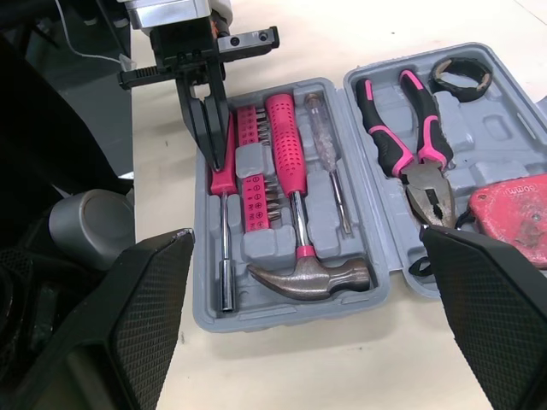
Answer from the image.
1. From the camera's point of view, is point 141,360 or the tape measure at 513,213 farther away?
the tape measure at 513,213
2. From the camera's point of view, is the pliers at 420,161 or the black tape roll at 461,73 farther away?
the black tape roll
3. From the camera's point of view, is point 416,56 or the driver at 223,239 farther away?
point 416,56
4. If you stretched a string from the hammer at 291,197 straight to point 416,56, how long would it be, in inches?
approximately 6.3 inches
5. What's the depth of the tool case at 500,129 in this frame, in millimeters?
approximately 235 millimeters
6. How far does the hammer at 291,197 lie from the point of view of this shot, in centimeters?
approximately 23.3 centimeters
